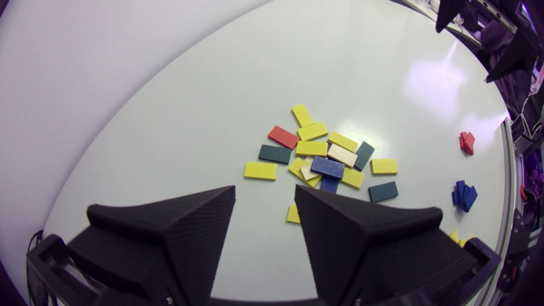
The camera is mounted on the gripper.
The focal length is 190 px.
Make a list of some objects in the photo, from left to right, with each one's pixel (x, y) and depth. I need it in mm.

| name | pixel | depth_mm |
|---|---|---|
| yellow block | [259, 170] | 251 |
| dark green block | [274, 154] | 260 |
| red block | [289, 140] | 268 |
| yellow block | [293, 216] | 214 |
| yellow block | [294, 168] | 245 |
| yellow block | [300, 111] | 291 |
| yellow block | [304, 148] | 256 |
| yellow block | [312, 131] | 270 |
| dark blue block | [322, 165] | 231 |
| dark blue block | [328, 184] | 228 |
| yellow block | [334, 137] | 256 |
| yellow block | [351, 177] | 228 |
| dark blue block | [364, 152] | 242 |
| yellow block | [378, 166] | 228 |
| dark blue block | [381, 192] | 210 |

